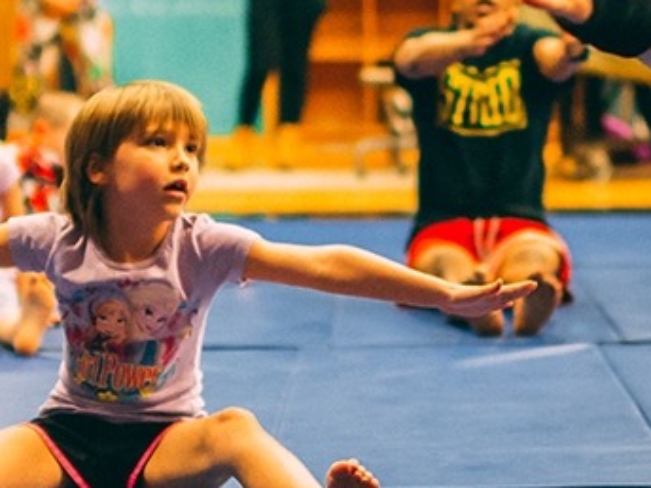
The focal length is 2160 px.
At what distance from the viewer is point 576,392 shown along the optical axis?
479cm

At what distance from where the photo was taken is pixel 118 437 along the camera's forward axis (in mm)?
3638

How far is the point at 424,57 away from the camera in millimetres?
6028

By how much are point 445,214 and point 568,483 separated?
2.54 meters

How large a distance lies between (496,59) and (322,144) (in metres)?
8.49

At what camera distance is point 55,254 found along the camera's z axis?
3647 millimetres

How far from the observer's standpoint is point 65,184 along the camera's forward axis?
3626 millimetres

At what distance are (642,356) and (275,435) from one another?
1.32 meters

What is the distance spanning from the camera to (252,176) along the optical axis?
12.4 meters

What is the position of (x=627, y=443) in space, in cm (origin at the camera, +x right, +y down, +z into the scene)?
(59, 39, 419)

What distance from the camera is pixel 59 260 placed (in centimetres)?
364

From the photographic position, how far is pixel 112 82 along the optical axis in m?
13.1

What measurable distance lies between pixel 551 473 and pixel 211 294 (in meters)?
0.72

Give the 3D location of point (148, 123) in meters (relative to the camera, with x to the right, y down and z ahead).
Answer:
(-0.29, -0.20, 3.54)

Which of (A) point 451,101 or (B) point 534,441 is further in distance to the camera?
(A) point 451,101

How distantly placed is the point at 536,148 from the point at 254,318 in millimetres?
960

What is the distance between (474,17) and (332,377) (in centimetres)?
131

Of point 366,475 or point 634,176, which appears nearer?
point 366,475

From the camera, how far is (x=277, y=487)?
3392 mm

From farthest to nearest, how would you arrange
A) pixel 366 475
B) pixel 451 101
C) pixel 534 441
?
pixel 451 101
pixel 534 441
pixel 366 475

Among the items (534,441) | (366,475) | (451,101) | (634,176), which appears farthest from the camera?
(634,176)

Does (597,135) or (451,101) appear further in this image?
(597,135)

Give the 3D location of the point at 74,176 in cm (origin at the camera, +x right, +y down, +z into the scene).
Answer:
(-42, -11, 363)
